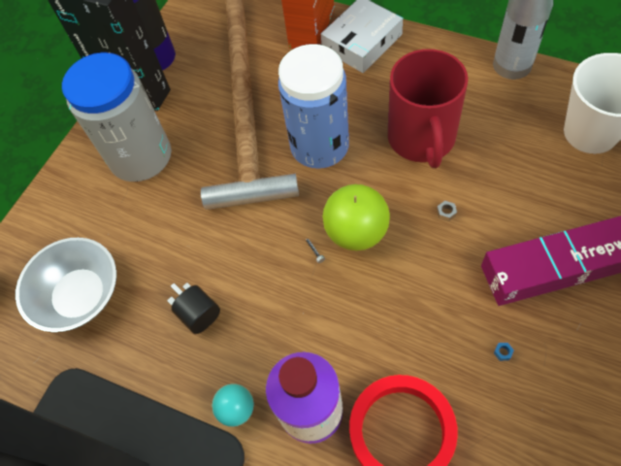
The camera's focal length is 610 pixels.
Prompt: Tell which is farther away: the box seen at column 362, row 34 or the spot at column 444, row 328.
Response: box seen at column 362, row 34

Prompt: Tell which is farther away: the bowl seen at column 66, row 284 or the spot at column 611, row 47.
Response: spot at column 611, row 47

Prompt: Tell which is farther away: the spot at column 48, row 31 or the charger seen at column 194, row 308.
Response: spot at column 48, row 31

